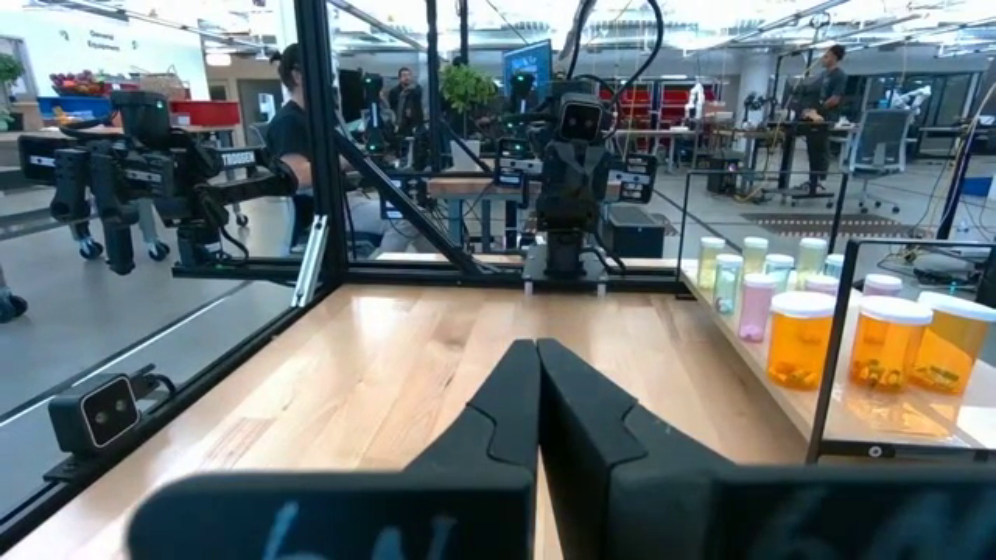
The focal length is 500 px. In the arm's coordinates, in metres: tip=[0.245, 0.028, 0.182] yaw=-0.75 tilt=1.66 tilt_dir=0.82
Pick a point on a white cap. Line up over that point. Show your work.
White cap: at (894, 310)
Spot straight below the gripper: below the image
Offset right in the image ≈ 0.287 m
Offset up in the image ≈ 0.254 m
Image right, in the arm's axes = (cos(yaw), sin(yaw)) = (cos(-0.75), sin(-0.75)) = (0.732, -0.682)
Image up, in the arm's axes = (-sin(yaw), cos(yaw)) = (0.682, 0.732)
Move = offset right × image right + offset up × image up = 0.287 × (0.732, -0.682) + 0.254 × (0.682, 0.732) = (0.383, -0.010) m
Goal = tip + move = (0.245, 0.028) + (0.383, -0.010) = (0.628, 0.018) m
Length of the move = √(0.383² + (-0.010)²) = 0.383 m
Already lined up (within 0.02 m)? 0.383 ≥ 0.02, so no
